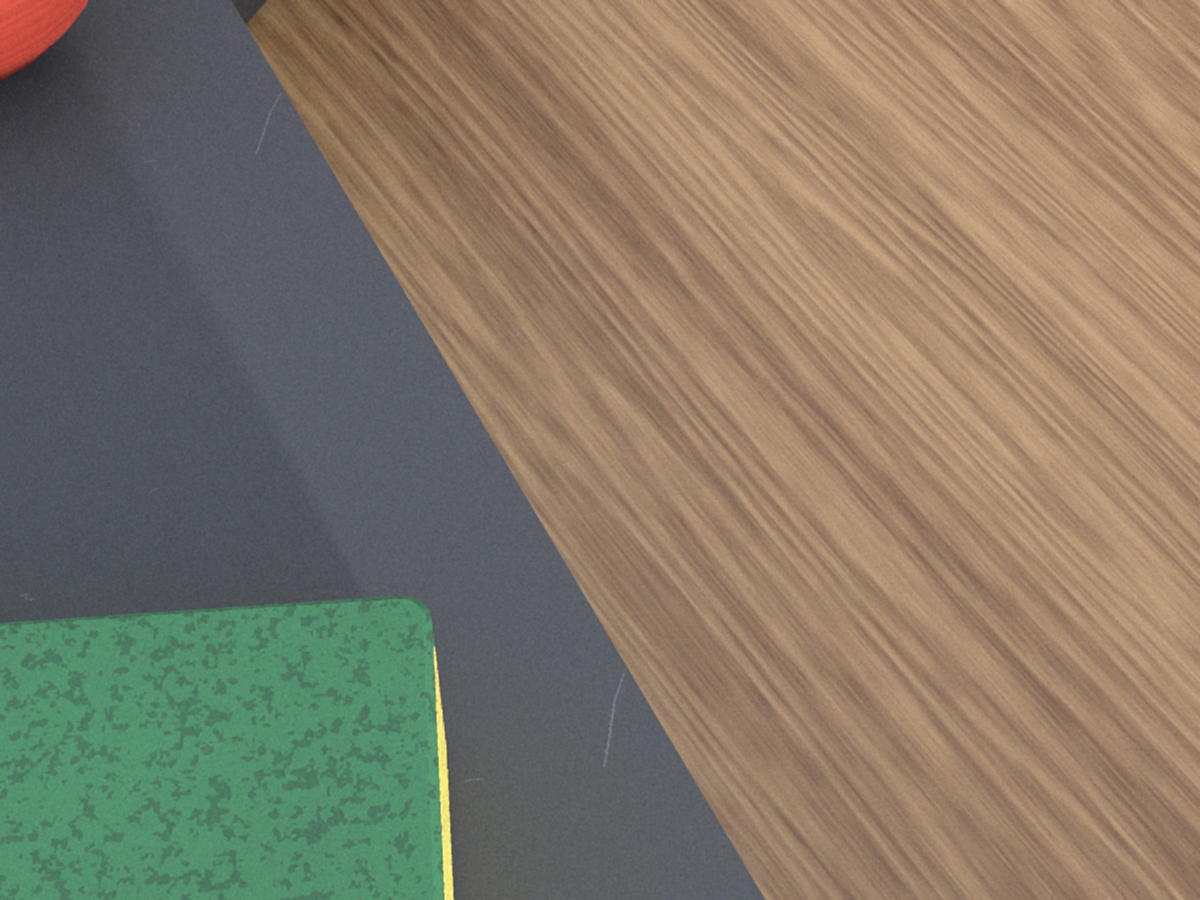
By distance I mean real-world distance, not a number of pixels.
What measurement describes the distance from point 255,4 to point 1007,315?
0.247 metres

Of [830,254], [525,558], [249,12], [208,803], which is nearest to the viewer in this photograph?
[208,803]

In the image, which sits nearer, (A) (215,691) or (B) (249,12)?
(A) (215,691)

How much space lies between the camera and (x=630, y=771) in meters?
0.256

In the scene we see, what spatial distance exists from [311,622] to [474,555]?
0.053 metres

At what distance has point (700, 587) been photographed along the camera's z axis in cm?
47.2

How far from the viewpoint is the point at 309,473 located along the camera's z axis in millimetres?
283

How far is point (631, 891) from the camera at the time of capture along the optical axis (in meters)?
0.246

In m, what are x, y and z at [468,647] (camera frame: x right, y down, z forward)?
(-0.019, 0.028, 0.267)

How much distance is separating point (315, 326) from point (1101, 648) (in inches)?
9.64

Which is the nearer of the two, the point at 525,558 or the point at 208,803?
the point at 208,803

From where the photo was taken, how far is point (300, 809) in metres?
0.211

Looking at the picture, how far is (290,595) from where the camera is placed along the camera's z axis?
0.271 m

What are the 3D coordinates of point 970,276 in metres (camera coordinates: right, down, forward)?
(0.104, -0.049, 0.532)

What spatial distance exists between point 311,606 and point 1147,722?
28.4 centimetres

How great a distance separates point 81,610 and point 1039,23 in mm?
415

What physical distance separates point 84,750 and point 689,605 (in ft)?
0.875

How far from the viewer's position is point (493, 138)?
559mm

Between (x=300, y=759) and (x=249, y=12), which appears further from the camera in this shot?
(x=249, y=12)

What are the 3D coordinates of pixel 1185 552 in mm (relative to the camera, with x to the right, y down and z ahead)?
(148, 26, 480)

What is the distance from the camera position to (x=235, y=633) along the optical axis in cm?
22.4

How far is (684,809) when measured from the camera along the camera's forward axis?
0.253m

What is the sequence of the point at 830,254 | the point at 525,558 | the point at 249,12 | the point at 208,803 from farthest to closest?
the point at 249,12 → the point at 830,254 → the point at 525,558 → the point at 208,803
